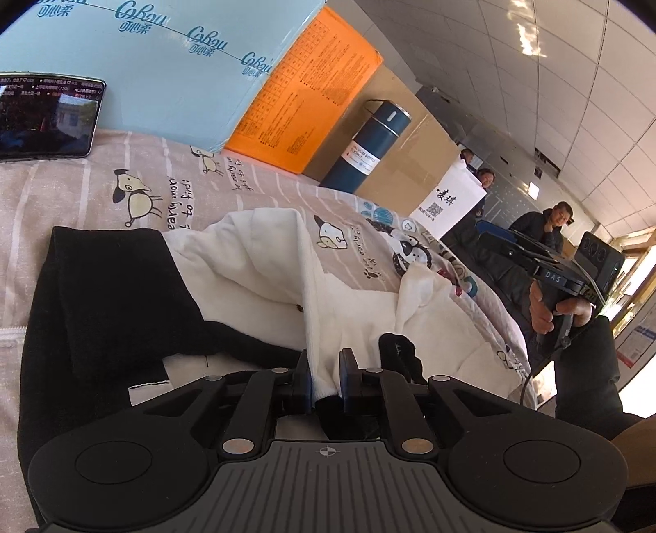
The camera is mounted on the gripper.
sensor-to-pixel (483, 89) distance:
3.483 m
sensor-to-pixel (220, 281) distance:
0.178 m
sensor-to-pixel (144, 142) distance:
0.265 m
